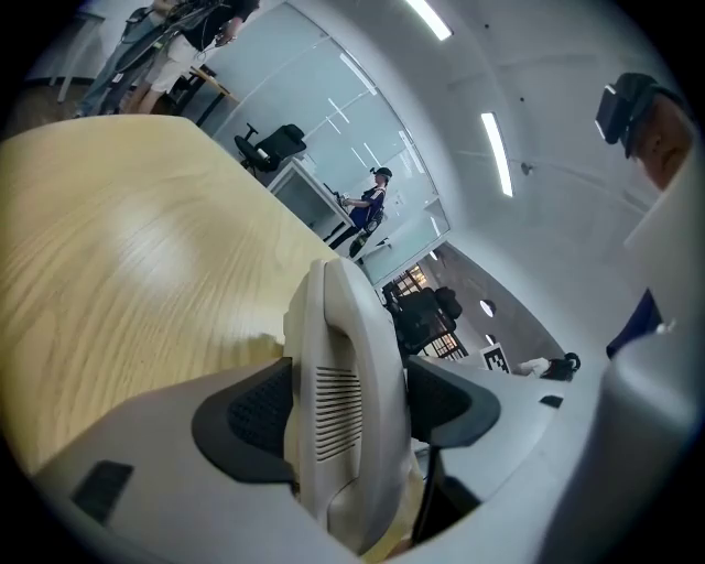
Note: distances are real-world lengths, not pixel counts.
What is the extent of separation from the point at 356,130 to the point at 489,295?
5.195 meters

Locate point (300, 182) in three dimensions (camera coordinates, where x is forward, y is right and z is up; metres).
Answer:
(2.415, -0.845, 1.581)

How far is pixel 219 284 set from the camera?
0.144 metres

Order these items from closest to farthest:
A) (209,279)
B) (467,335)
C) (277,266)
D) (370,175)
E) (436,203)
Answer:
(209,279) → (277,266) → (370,175) → (436,203) → (467,335)

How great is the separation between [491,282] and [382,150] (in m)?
3.224

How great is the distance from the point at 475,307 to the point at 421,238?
139.70 inches

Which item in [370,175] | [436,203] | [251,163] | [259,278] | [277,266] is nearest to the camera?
[259,278]

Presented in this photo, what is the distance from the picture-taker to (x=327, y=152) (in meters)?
2.223

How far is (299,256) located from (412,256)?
4.014 m

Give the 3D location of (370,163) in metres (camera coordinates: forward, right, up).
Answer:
(2.448, 0.308, 1.942)

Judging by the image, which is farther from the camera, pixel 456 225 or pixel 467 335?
pixel 467 335

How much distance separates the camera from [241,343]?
13.1 centimetres

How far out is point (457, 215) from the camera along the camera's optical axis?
11.116ft

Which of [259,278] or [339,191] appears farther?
[339,191]

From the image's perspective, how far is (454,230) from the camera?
363.9cm

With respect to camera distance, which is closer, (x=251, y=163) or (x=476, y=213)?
(x=251, y=163)

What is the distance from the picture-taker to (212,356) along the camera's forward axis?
10.2cm

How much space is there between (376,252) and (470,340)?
16.474 feet

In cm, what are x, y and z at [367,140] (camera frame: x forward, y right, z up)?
(220.7, 24.2, 223.4)

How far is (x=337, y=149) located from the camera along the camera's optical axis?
87.43 inches

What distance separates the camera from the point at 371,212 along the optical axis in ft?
6.983

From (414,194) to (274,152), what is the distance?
2527mm

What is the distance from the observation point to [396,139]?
2252 mm
